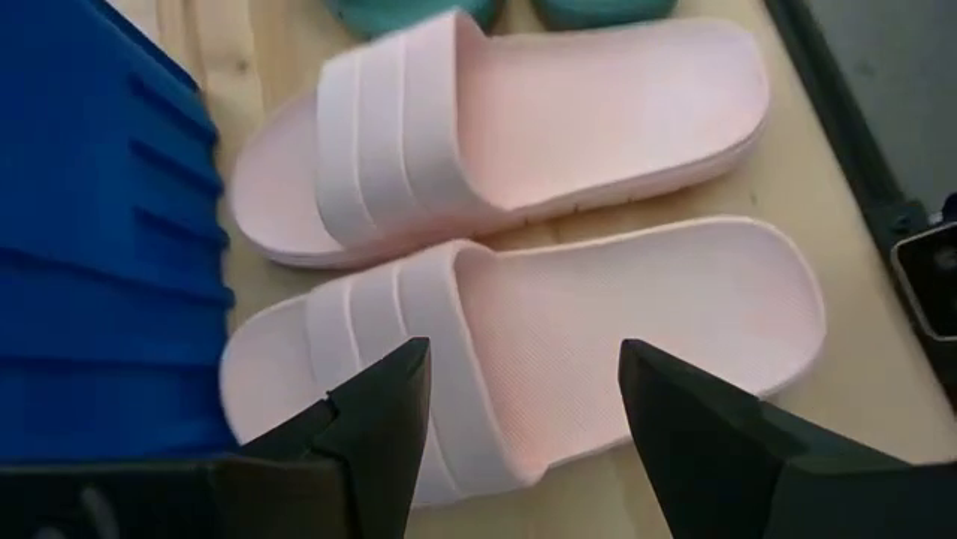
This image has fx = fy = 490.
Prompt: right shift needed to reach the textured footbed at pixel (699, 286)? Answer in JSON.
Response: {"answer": true}

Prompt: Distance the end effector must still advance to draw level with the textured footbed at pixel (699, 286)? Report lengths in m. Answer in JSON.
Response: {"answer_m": 0.09}

